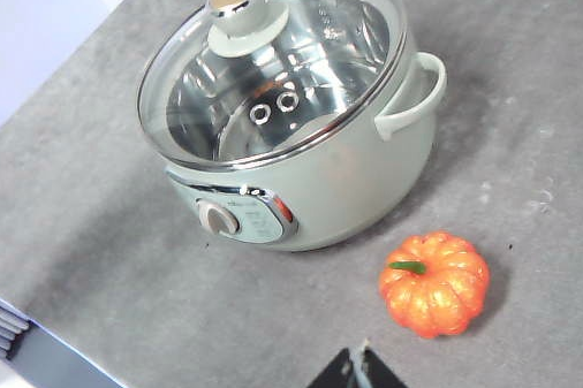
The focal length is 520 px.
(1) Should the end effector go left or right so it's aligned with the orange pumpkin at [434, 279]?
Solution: right
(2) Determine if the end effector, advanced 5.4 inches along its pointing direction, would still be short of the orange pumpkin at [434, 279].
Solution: yes
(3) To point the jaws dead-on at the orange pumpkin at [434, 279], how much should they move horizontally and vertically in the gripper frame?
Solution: right 2.3 inches and down 3.1 inches
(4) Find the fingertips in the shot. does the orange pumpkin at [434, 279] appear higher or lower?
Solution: higher
